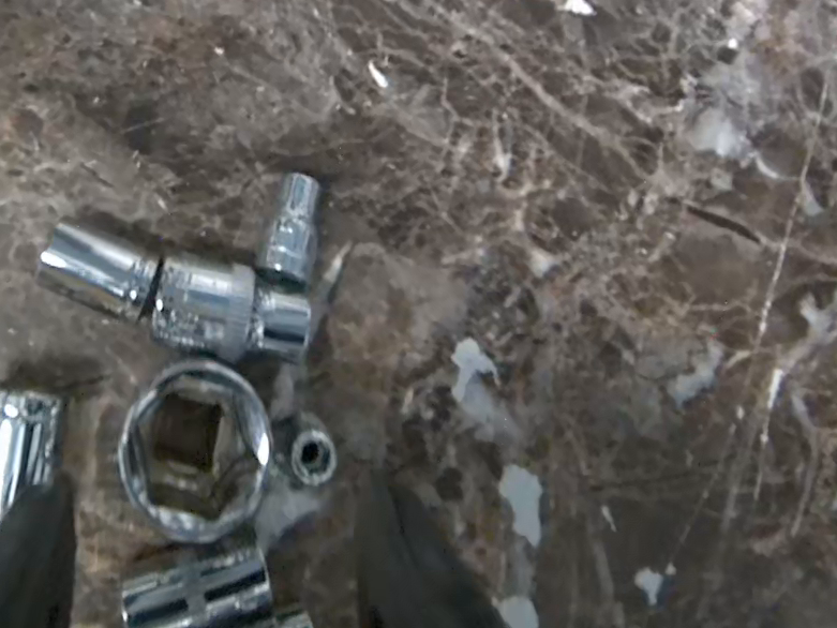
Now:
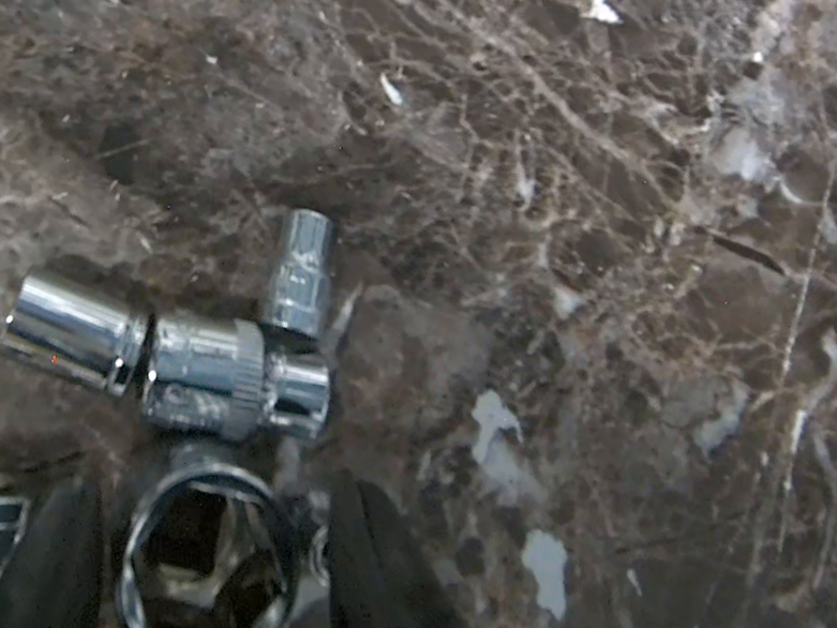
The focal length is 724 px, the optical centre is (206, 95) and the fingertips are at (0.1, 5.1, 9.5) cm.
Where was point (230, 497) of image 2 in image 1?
[223, 399]
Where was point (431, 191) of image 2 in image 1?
[414, 162]
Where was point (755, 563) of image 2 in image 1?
[730, 508]
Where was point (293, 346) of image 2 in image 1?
[281, 285]
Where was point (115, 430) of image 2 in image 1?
[134, 357]
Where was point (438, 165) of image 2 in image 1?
[421, 140]
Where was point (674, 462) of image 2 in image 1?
[648, 411]
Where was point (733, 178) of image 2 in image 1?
[707, 154]
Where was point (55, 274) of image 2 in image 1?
[83, 224]
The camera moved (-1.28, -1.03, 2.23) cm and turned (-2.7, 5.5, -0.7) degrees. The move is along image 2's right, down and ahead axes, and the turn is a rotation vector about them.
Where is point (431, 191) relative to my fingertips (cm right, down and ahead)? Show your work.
In image 1: (414, 162)
Lens distortion: small
Corrected for the turn = (414, 162) rotated by (2.7, -5.5, 0.7) degrees = (339, 129)
Shift in x = 339 - 431 = -92 px
Pixels from centre = 339 - 206 = 133 px
Depth = (focal length * move right - pixels from centre * move ahead) / shift = (724 * (-1.28) - 133 * 2.23) / (-92) = (-926.72 - 296.59) / (-92) = -1223.31 / (-92) = 13.3 cm
Right of the camera ≈ 4.1 cm
Down from the camera ≈ 1.6 cm
Offset = (right, down, depth) - fingertips = (4.1, 1.6, 13.3) - (0.1, 5.1, 9.5) = (4.0, -3.5, 3.8) cm
Between the fingers? no
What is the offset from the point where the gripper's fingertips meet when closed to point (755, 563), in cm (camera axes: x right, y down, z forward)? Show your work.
In image 1: (730, 508)
Lens distortion: small
Corrected for the turn = (730, 508) rotated by (2.7, -5.5, 0.7) degrees = (615, 446)
Shift in x = 615 - 755 = -140 px
Pixels from centre = 615 - 206 = 409 px
Depth = (focal length * move right - pixels from centre * move ahead) / shift = (724 * (-1.28) - 409 * 2.23) / (-140) = (-926.72 - 912.07) / (-140) = -1838.79 / (-140) = 13.1 cm
Right of the camera ≈ 10.0 cm
Down from the camera ≈ 7.9 cm
Offset = (right, down, depth) - fingertips = (10.0, 7.9, 13.1) - (0.1, 5.1, 9.5) = (9.9, 2.8, 3.6) cm
Between the fingers? no
